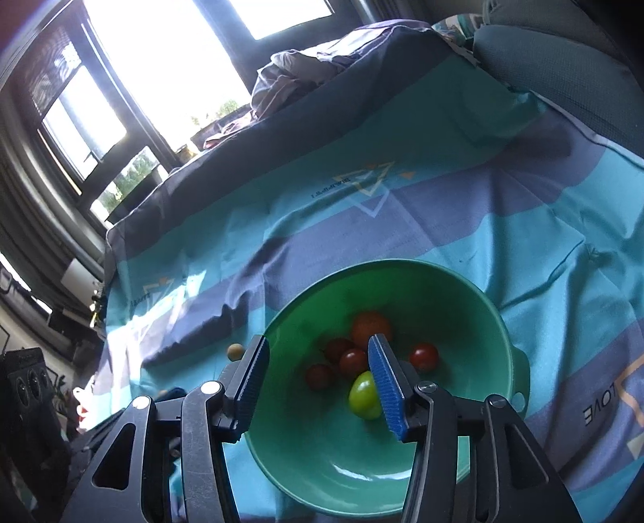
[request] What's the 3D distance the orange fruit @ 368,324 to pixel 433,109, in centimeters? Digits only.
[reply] 48.6
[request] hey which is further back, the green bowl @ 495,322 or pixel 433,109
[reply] pixel 433,109
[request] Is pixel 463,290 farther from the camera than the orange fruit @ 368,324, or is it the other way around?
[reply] orange fruit @ 368,324
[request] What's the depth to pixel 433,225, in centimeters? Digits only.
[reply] 32.0
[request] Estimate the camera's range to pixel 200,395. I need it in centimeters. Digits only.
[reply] 6.9
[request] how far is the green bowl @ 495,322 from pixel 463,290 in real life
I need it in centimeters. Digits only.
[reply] 3.9
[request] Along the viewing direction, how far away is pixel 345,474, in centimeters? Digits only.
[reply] 16.0
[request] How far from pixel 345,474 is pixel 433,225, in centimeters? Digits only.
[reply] 31.9
